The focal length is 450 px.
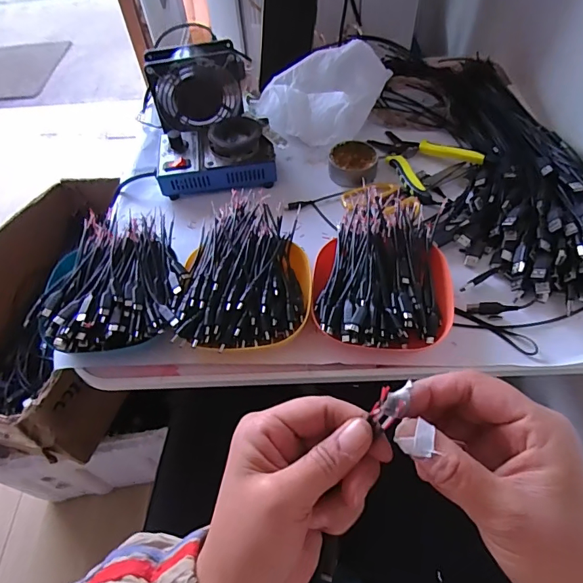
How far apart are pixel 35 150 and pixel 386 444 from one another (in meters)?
1.654

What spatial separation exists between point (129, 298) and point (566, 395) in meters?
0.600

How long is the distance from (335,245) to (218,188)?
193 millimetres

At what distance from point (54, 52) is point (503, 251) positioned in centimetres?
208.3

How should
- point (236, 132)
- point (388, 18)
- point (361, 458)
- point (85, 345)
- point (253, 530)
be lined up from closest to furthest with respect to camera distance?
point (253, 530) → point (361, 458) → point (85, 345) → point (236, 132) → point (388, 18)

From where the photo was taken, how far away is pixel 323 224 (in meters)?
0.552

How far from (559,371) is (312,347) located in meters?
0.231

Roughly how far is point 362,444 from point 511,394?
0.078 metres

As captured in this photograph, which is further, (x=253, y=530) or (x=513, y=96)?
(x=513, y=96)

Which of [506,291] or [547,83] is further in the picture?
[547,83]

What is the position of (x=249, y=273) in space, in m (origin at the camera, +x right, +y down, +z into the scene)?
(-0.042, -0.018, 0.448)

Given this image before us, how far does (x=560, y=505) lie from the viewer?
0.670ft

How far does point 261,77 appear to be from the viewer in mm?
671

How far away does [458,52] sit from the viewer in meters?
0.975

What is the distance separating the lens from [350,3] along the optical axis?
69.8 centimetres

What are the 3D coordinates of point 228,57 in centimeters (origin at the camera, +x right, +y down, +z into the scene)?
(-8.2, -30.4, 58.5)

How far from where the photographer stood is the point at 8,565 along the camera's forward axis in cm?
81.2

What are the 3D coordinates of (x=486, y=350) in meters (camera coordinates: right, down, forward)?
(0.189, 0.057, 0.435)

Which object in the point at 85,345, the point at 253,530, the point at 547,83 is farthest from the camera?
the point at 547,83

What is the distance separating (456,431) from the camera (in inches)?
10.05

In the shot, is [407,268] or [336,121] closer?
[407,268]

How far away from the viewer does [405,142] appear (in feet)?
2.041

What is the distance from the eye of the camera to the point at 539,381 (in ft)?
2.267
